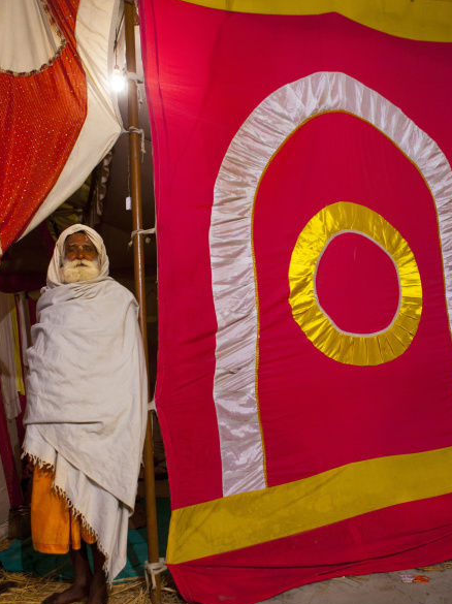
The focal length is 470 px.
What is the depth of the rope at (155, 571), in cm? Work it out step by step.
Opposite edges: (163, 558), (150, 590)
Real span ~ 15.7 cm
Span in the image = sqrt((163 - 150)**2 + (590 - 558)**2) = 35 px
Depth = focal length * real span / span in the image = 470 * 15.7 / 35 = 210.8 cm
